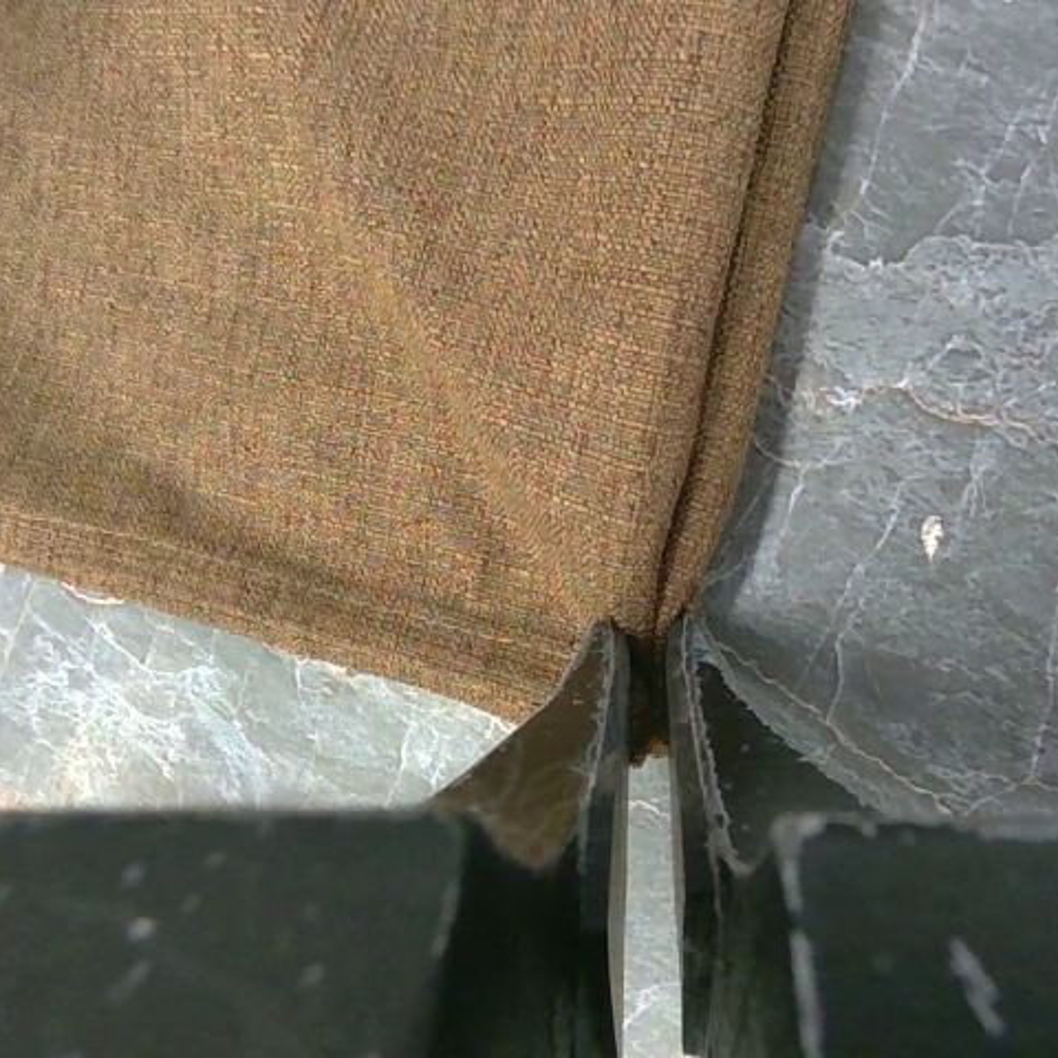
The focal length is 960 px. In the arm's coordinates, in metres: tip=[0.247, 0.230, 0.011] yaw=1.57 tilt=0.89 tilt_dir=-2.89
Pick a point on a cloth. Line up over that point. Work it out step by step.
Cloth: pixel (256, 298)
Going straight down, the gripper lands at: (662, 635)
Gap right in the image ≈ -0.077 m
Gap up in the image ≈ 0.058 m
Image right, in the arm's axes = (cos(yaw), sin(yaw)) = (cos(1.57), sin(1.57)) = (0.001, 1.000)
Image up, in the arm's axes = (-sin(yaw), cos(yaw)) = (-1.000, 0.001)
Move = gap right × image right + gap up × image up = -0.077 × (0.001, 1.000) + 0.058 × (-1.000, 0.001) = (-0.058, -0.077) m
Goal = tip + move = (0.247, 0.230) + (-0.058, -0.077) = (0.189, 0.153) m
Distance to move = √((-0.058)² + (-0.077)²) = 0.096 m
Already lined up (within 0.02 m)? 0.096 ≥ 0.02, so no
